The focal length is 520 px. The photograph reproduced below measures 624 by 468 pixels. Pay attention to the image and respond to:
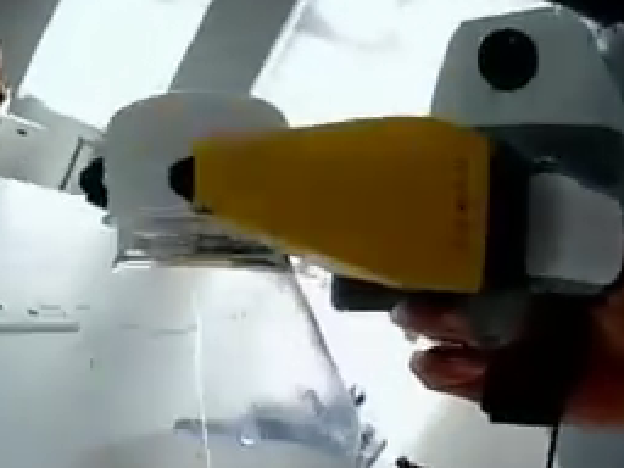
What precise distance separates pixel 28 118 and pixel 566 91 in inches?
172.53

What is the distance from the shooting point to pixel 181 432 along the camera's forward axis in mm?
67

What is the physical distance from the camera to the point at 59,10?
3912mm

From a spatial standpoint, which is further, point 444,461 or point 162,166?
point 444,461

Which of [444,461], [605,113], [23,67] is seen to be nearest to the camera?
[605,113]

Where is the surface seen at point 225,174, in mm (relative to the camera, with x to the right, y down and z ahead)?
(-11, -8, 64)

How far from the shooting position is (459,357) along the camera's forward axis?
17.2cm

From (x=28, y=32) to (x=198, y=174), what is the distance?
498.4cm

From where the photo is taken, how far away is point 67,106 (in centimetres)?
367.0

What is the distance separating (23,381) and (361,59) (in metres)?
2.918

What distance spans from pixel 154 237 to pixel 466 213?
0.048 m

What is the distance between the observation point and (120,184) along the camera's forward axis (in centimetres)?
7.7

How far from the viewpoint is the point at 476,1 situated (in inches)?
107.48

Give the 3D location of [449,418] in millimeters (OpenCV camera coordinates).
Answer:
(240, 292, 801)

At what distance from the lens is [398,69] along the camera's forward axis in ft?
9.316

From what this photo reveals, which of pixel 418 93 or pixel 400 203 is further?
pixel 418 93

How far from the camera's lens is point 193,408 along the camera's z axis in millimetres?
69

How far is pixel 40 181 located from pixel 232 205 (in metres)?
3.662

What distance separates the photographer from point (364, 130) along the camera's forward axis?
0.229ft

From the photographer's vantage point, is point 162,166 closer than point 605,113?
Yes

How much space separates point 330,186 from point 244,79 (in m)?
3.212

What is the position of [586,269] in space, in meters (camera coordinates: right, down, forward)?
(0.055, 0.004, 0.092)

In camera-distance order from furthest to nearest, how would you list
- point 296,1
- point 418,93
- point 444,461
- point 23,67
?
point 23,67 → point 296,1 → point 418,93 → point 444,461
